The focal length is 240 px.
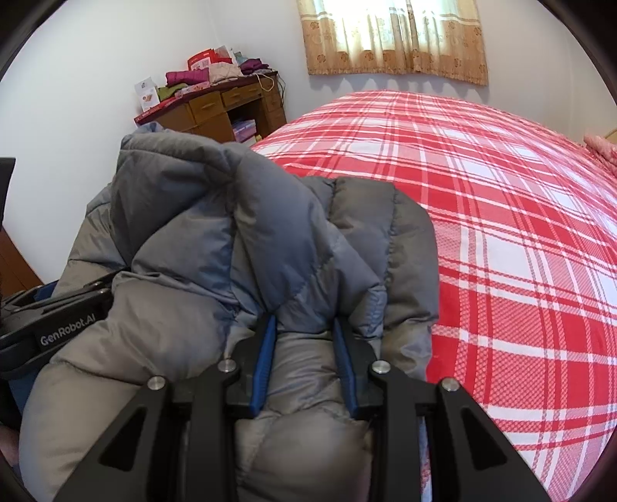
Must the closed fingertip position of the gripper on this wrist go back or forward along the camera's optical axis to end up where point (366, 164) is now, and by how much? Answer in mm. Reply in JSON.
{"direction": "forward", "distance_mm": 127}

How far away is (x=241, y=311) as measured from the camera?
11.3cm

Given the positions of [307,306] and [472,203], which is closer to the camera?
[307,306]

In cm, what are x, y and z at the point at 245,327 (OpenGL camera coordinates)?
(-2.7, -3.0, -11.1)

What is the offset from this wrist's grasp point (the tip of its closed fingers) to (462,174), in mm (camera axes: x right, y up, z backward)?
(195, 146, -91)

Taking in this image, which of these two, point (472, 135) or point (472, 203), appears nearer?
point (472, 203)

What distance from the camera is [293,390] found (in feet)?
0.279

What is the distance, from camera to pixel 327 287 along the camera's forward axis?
10.3 cm

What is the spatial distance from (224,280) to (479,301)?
0.502 ft

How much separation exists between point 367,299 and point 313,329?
2.9 centimetres

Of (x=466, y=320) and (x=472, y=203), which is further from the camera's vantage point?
(x=472, y=203)

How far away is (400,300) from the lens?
0.103 meters

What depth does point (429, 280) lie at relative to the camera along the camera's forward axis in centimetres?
10.3

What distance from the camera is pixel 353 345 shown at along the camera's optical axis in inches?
3.42

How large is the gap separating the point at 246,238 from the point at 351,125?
38.4 cm

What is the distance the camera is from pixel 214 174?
4.19 inches

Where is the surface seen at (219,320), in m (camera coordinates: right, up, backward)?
(-0.039, -0.027, -0.108)

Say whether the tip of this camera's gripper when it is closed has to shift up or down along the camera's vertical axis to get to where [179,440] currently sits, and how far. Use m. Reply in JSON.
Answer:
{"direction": "down", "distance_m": 0.022}

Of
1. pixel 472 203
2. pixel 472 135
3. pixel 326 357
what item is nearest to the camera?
pixel 326 357

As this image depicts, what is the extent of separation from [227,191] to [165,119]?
1723 mm

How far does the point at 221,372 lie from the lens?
0.072m

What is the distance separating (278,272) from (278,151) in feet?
0.882

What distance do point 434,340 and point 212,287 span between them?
0.122 metres

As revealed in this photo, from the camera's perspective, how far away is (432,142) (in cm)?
29.6

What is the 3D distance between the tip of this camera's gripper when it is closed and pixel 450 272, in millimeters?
107

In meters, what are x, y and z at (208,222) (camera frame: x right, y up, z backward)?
(-0.045, 0.021, -0.108)

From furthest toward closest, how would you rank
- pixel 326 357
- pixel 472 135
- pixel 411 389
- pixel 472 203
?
1. pixel 472 135
2. pixel 472 203
3. pixel 326 357
4. pixel 411 389
